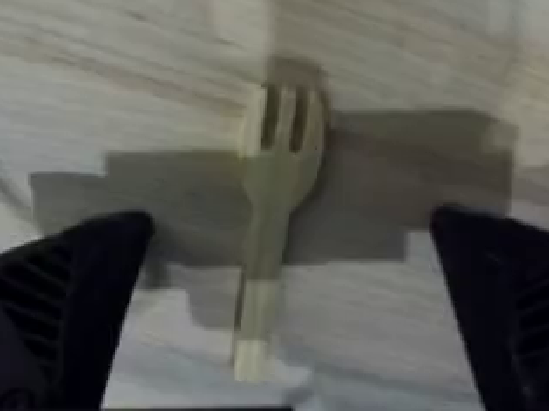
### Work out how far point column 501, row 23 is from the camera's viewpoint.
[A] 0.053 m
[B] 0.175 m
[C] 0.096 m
B

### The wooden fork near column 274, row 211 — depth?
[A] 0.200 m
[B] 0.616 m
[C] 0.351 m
A

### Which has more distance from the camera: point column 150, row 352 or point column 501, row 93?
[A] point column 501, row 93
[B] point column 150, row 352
B

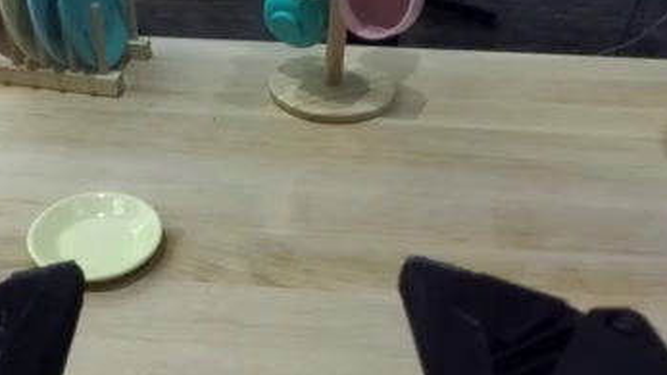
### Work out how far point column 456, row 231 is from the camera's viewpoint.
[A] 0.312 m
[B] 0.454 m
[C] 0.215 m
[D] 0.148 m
B

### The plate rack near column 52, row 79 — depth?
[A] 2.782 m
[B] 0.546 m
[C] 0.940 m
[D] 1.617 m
B

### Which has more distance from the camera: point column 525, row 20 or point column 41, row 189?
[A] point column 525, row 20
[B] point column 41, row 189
A

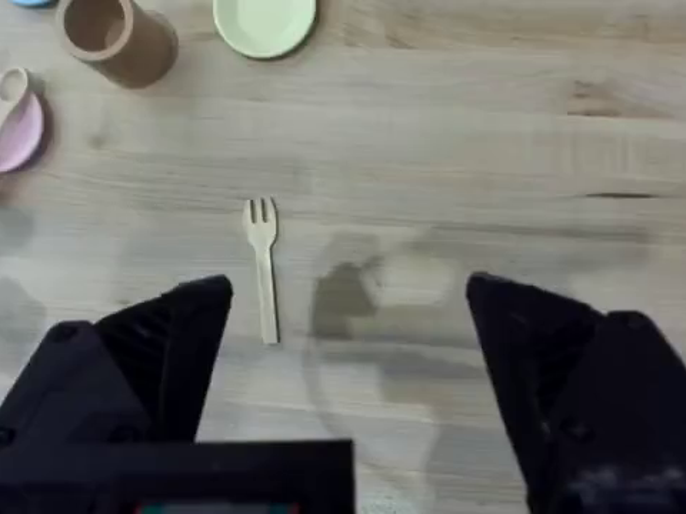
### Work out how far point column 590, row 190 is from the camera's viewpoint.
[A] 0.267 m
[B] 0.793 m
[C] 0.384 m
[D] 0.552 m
C

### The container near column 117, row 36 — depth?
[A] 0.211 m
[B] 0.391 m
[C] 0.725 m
B

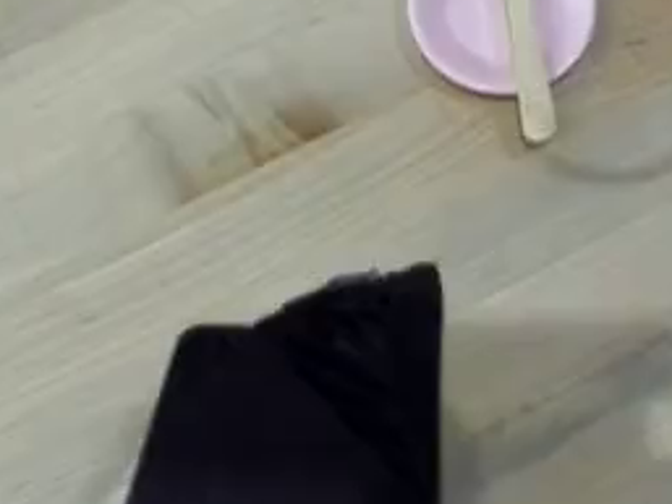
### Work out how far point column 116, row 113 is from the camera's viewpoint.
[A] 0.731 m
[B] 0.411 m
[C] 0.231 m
B

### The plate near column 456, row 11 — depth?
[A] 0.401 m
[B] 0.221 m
A

